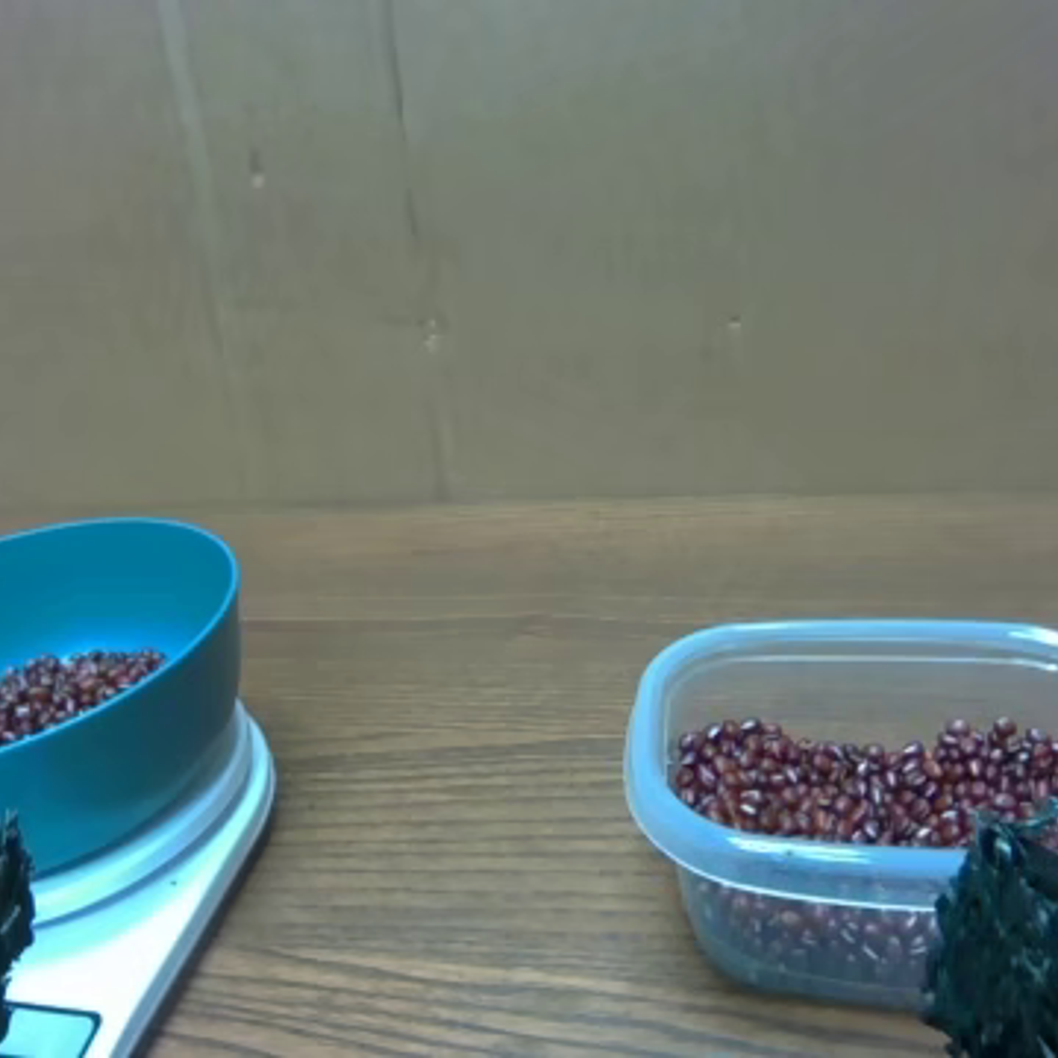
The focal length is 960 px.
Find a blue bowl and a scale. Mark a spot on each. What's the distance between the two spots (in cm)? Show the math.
Blue bowl: pixel (124, 583), depth ≈ 41.1 cm
Scale: pixel (130, 906), depth ≈ 31.4 cm
Offset across the image ≈ 10.8 cm
Depth offset = 41.1 - 31.4 = 9.7 cm
Distance = √(offset across the image² + depth offset²) = √(10.8² + 9.7²) = 14.5 cm
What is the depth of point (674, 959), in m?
0.30
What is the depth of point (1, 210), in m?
0.63
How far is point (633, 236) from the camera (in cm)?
56.2
